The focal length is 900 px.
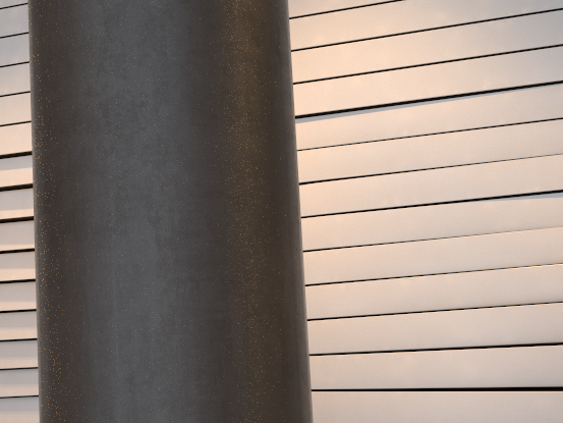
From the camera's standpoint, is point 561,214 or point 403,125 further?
point 403,125

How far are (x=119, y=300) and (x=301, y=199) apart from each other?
370cm

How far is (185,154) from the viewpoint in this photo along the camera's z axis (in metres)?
1.11

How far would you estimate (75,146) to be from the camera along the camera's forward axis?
3.70 feet

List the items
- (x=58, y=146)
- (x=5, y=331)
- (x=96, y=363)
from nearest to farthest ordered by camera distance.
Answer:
(x=96, y=363) → (x=58, y=146) → (x=5, y=331)

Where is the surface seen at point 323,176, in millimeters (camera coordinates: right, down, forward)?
(217, -179, 4730)

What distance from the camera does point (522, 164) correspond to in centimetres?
444

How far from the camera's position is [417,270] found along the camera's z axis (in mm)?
4467

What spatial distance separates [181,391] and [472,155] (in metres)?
3.68

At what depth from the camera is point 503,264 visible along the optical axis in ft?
14.2

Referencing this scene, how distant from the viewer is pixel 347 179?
469 centimetres

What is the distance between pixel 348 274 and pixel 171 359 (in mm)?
3564

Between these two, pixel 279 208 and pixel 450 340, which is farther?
pixel 450 340

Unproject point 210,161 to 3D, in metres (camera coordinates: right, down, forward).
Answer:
(-0.09, -0.06, 1.11)

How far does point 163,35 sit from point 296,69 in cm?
376

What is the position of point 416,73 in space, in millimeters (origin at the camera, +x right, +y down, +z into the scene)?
(689, -700, 4671)

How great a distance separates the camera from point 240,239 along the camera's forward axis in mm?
1118

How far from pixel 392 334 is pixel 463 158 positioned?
958 mm

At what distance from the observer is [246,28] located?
46.4 inches

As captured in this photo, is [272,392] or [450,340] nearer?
[272,392]

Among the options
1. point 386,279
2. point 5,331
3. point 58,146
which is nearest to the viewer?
point 58,146

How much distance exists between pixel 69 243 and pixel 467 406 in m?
3.08

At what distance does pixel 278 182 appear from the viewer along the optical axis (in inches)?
46.6
